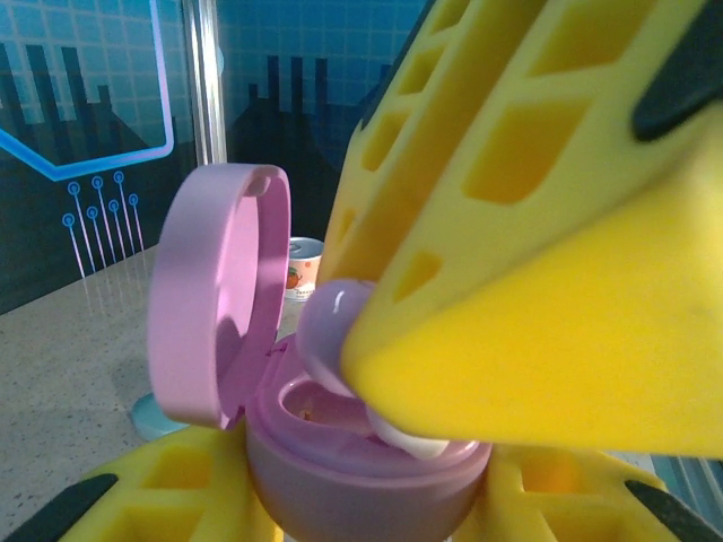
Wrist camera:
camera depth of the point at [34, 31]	503 mm
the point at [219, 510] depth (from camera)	57 mm
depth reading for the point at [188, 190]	60 mm
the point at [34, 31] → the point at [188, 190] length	626 mm
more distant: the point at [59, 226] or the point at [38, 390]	The point at [59, 226]
